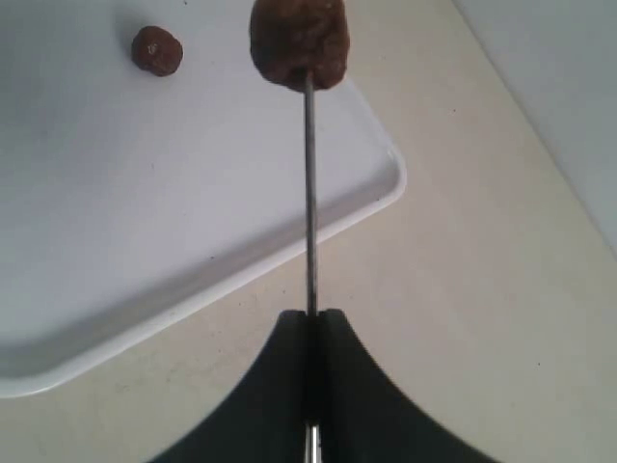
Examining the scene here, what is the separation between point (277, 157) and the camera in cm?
27.3

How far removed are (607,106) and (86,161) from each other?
385 millimetres

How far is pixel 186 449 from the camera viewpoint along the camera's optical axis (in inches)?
2.51

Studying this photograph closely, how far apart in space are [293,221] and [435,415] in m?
0.13

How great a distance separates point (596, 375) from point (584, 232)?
124mm

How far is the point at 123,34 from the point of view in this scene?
0.26m

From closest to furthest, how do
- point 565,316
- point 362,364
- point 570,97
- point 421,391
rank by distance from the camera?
point 362,364 < point 421,391 < point 565,316 < point 570,97

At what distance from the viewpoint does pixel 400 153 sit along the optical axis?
316mm

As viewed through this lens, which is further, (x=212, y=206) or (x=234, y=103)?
(x=234, y=103)

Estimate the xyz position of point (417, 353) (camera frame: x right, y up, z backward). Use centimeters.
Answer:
(6.2, -7.8, -26.5)

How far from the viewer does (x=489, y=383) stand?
282mm

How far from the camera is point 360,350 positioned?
9.4cm

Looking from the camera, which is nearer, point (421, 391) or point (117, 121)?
point (117, 121)

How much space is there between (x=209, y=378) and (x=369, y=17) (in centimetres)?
30.1

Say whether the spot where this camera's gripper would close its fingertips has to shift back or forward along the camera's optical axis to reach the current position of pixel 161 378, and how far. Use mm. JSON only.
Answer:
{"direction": "forward", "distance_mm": 76}

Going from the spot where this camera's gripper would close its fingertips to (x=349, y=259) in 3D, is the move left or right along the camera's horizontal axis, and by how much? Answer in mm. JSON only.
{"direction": "right", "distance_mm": 23}

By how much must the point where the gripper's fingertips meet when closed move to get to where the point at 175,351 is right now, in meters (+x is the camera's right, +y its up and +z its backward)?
(-0.057, -0.025, -0.083)

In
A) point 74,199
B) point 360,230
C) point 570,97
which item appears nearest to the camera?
point 74,199

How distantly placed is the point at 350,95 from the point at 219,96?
9.5cm

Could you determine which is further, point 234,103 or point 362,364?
point 234,103

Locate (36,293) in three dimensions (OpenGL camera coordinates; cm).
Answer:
(-10.5, -3.1, -18.6)

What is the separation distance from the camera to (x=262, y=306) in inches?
9.11

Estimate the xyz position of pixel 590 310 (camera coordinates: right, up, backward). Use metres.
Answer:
(0.213, -0.073, -0.361)

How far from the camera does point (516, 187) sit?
382 millimetres

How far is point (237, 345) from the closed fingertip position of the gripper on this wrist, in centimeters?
10.6

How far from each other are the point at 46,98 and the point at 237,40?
0.396 feet

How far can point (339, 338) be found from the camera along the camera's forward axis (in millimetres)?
99
